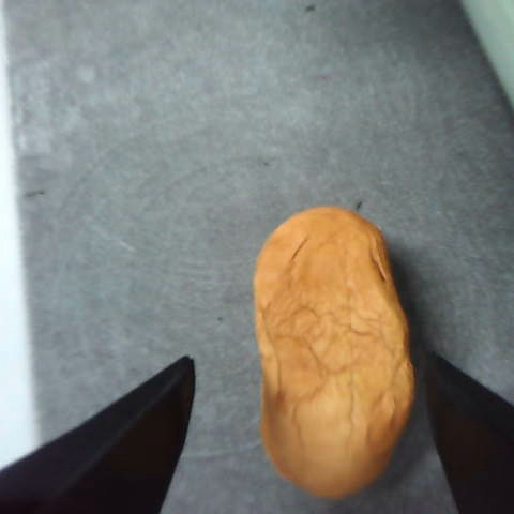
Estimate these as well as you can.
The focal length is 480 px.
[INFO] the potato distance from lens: 14 cm
